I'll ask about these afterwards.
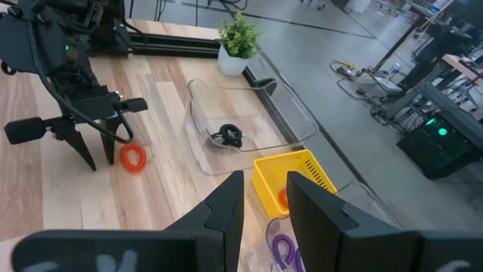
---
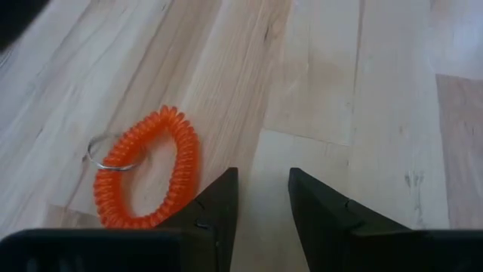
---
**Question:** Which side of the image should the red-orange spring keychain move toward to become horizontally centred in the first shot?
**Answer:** Right.

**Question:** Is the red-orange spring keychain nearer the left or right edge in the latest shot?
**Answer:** Left.

